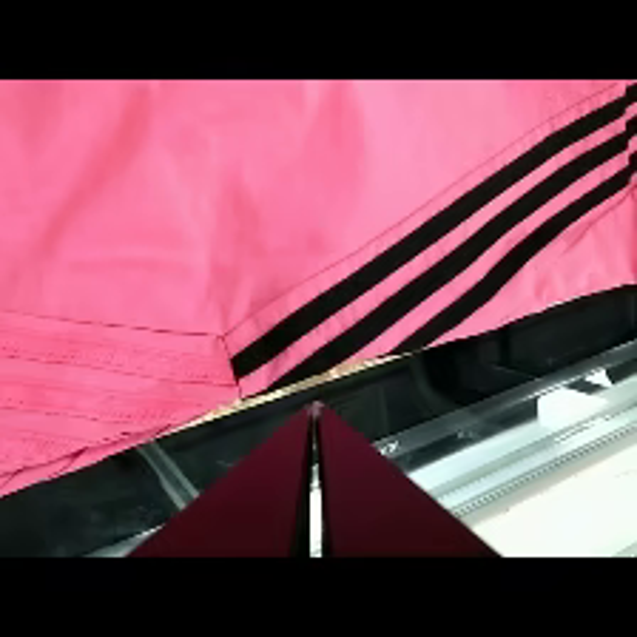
<question>ok so the point at (516,490) and the point at (63,152), which one is further away from the camera in this shot</question>
<answer>The point at (516,490) is further away.</answer>
<question>Looking at this photo, is the point at (501,354) or the point at (627,442) farther from where the picture was taken?</question>
<answer>The point at (627,442) lies farther out.</answer>
<question>The point at (513,402) and the point at (135,174): which is further from the camera?</question>
<answer>The point at (513,402) is further away.</answer>
<question>How far off is the point at (183,484) from whoever took this picture?</question>
<answer>30.5 cm.</answer>
<question>If you measured straight from the point at (183,484) to the point at (135,174) with a ruler, what would you get?</question>
<answer>Estimated: 13.6 cm.</answer>
<question>Straight-line distance, the point at (63,152) to the point at (516,490)?</question>
<answer>Close to 30.8 cm.</answer>
